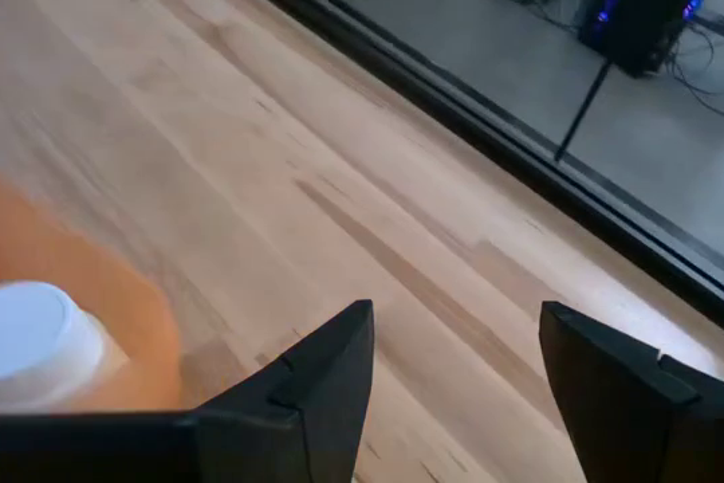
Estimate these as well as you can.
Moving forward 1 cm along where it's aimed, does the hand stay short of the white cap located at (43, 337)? Yes
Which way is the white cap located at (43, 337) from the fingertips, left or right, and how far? Left: 0.13 m
